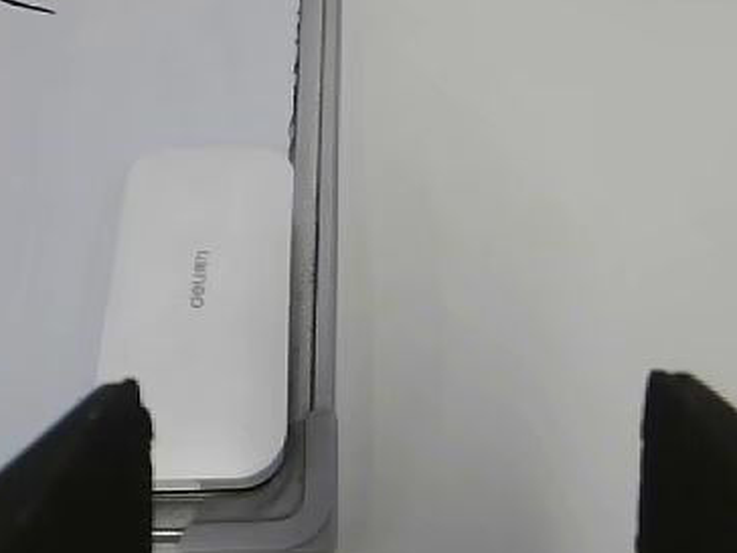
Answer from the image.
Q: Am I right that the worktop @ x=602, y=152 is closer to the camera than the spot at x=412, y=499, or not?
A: no
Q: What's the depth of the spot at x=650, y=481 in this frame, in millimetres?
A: Its depth is about 115 millimetres.
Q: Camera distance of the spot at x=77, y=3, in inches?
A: Roughly 17.6 inches from the viewpoint.
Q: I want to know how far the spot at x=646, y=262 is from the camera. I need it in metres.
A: Roughly 0.388 metres from the viewpoint.
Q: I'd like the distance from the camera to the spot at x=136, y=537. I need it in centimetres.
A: Roughly 11.3 centimetres.
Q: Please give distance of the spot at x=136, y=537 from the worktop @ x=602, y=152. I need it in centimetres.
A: Approximately 33.9 centimetres.
